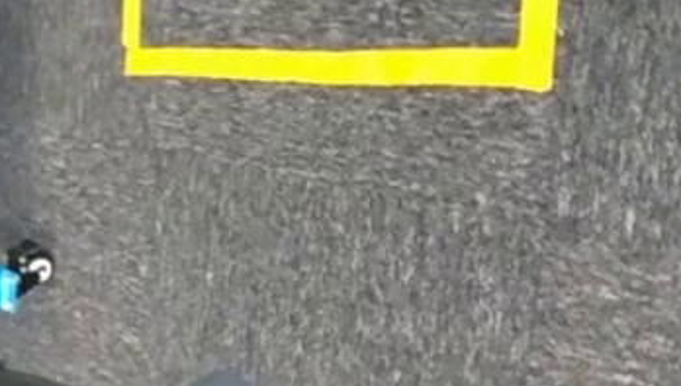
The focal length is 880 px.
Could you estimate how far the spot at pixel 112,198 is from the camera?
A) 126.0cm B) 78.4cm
A
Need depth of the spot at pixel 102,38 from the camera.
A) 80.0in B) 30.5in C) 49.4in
C
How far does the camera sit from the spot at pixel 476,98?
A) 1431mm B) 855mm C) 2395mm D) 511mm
B
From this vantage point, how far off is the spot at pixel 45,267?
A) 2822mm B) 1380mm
B
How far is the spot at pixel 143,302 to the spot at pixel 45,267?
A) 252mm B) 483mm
A
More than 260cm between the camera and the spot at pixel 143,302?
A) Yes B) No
B
